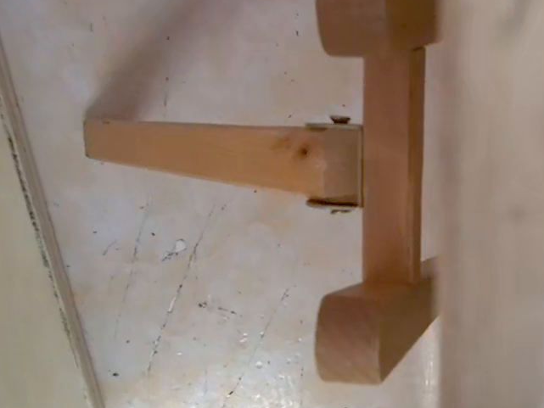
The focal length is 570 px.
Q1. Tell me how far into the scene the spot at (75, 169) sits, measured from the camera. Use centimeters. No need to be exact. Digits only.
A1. 37

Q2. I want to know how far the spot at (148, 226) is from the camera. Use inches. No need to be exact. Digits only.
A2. 15

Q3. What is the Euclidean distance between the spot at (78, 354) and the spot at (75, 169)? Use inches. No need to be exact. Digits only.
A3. 4

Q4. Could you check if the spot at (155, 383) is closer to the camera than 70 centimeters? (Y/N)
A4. Y.

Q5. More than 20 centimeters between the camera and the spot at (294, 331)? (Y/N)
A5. Y.

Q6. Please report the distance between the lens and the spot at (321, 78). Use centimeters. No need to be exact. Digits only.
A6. 36

